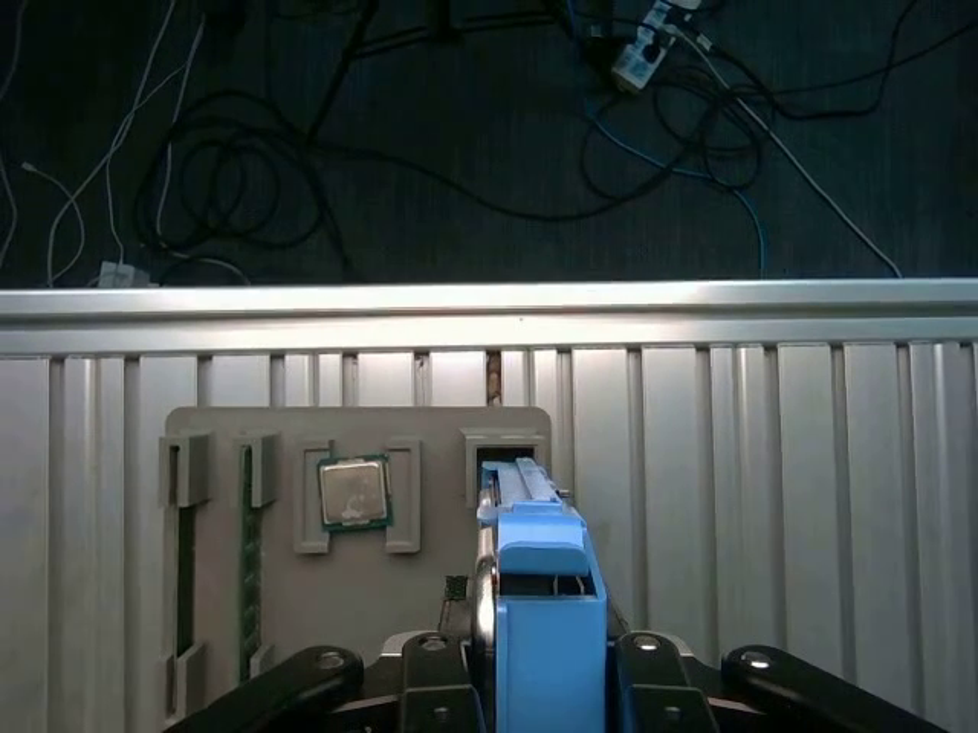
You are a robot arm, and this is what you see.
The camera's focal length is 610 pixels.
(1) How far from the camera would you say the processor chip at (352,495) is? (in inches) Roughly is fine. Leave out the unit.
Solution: 12
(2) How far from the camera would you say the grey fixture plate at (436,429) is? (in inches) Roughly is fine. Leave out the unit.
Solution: 13
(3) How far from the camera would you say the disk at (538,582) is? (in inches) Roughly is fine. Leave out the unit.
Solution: 5
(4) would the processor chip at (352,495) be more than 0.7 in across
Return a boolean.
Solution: True
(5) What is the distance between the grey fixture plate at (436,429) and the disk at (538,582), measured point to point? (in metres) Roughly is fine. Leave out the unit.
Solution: 0.21
